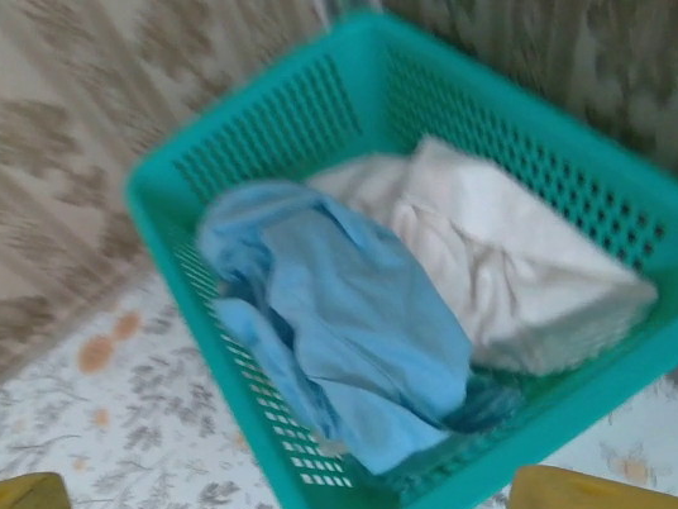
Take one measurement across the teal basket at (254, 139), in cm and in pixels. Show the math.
Real span ≈ 25.5 cm
Edges: (221, 389), (596, 135)
Span in the image = √((596 − 221)² + (389 − 135)²) = 453 px
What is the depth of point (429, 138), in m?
0.41
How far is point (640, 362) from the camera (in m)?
0.22
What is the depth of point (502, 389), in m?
0.31
